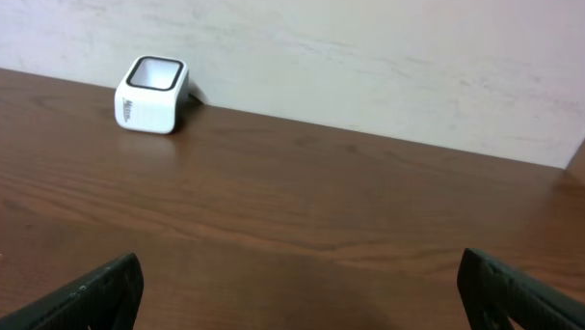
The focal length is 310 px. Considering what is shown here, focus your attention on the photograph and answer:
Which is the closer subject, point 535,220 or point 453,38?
point 535,220

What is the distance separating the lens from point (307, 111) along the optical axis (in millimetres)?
605

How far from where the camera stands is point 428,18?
51.2 cm

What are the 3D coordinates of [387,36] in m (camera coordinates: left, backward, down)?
(-0.163, -0.529, -0.219)

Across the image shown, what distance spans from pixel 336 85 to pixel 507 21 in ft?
0.971

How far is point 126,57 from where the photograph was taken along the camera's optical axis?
0.576m

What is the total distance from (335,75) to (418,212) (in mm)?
286

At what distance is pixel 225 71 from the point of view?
57.8 centimetres

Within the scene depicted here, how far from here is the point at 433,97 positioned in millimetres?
577

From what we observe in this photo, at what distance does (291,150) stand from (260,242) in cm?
21.2

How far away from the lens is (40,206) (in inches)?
12.71

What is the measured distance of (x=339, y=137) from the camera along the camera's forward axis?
58.3 centimetres

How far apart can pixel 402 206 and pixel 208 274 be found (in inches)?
10.62

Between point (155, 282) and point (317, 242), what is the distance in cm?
16.3

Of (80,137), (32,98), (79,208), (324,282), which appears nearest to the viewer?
(324,282)

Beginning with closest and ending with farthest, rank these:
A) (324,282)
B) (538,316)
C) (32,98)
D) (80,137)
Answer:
(538,316), (324,282), (80,137), (32,98)

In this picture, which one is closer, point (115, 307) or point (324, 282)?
point (115, 307)

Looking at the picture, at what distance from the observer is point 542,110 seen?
57.6cm

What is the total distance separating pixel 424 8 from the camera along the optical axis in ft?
1.658

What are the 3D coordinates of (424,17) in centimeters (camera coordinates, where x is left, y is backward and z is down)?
(-21.9, -51.2, -24.3)

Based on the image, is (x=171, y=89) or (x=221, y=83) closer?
(x=171, y=89)

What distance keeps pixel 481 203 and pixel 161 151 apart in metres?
0.479

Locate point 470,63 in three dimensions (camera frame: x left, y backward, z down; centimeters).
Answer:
(-31.4, -54.2, -17.9)
